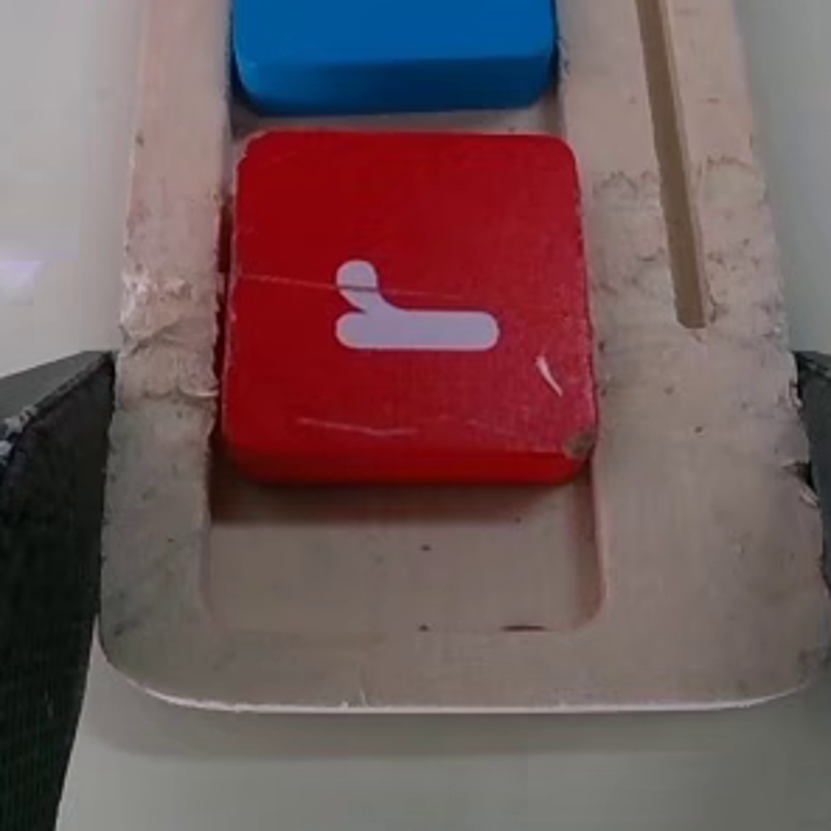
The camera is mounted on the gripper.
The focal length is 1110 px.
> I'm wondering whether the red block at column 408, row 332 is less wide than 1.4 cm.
nope
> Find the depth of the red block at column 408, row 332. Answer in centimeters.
9.4
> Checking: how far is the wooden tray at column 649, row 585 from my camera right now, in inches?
3.6
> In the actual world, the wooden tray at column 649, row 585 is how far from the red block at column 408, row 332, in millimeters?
29
